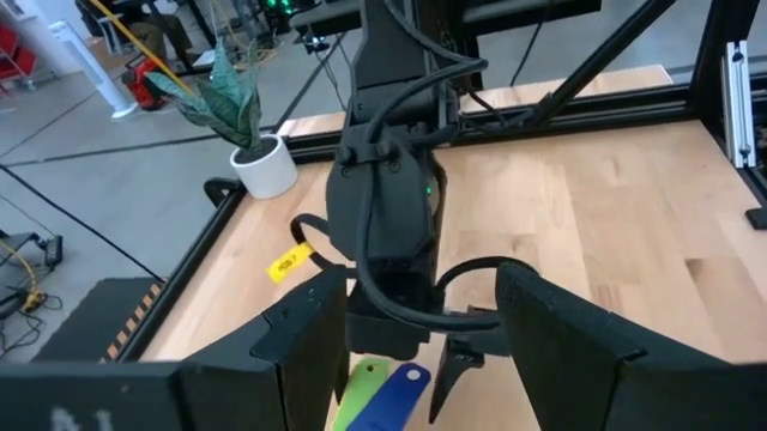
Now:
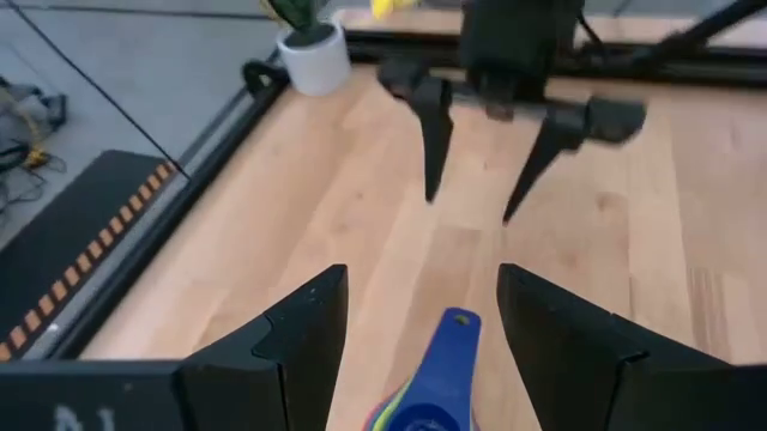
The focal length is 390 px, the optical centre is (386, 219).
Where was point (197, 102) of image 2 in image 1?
[184, 219]
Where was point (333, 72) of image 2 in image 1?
[282, 175]
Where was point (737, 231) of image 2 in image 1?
[627, 246]
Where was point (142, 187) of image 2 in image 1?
[137, 308]
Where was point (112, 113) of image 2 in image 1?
[105, 243]
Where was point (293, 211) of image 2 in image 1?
[253, 303]
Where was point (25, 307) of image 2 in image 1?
out of view
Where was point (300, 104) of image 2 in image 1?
[256, 207]
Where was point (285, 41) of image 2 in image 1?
[234, 158]
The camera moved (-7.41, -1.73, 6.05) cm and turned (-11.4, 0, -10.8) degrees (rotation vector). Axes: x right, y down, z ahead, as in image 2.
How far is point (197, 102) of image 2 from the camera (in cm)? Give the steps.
Match in image 1: (184, 219)
Lens distortion: small
Without the rotation = (184, 219) rotated by (11.4, 0, 10.8) degrees = (189, 101)
Shift in x = 189 - 197 = -8 px, too small to triangulate
Estimated depth: about 226.5 cm
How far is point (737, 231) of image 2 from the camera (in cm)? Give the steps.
Match in image 1: (627, 246)
Lens distortion: small
Without the rotation = (627, 246) rotated by (11.4, 0, 10.8) degrees = (624, 213)
Shift in x = 624 - 737 = -113 px
Pixels from centre = 624 - 386 = 238 px
Depth = (focal length * move right - pixels from centre * move ahead) / shift = (390 * (-7.41) - 238 * 6.05) / (-113) = (-2889.9 - 1439.9) / (-113) = -4329.8 / (-113) = 38.3 cm
